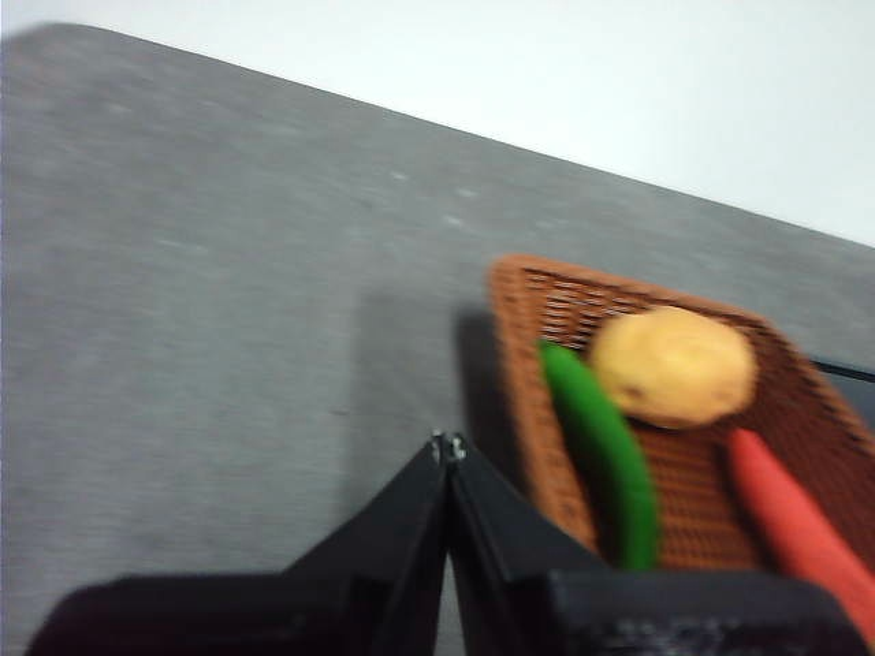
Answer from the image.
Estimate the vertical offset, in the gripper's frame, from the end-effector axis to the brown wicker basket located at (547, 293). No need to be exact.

Move 4cm down.

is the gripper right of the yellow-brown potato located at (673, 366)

No

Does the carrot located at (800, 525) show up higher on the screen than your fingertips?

No.

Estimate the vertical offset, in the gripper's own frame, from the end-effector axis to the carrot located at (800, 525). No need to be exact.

Estimate: 11cm down.

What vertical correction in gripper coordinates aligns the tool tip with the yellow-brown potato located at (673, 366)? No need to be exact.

You'd move 6cm down.

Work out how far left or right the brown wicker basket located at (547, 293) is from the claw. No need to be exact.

Probably 6cm right.

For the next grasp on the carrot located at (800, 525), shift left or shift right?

Right, no doubt.

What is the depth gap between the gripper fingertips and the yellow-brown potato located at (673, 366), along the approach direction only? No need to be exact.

Looks like 18cm.

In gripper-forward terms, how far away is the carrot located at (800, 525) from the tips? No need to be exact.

I'd say 12cm.

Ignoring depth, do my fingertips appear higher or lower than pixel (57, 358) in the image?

In the image, the fingertips appear lower than pixel (57, 358).

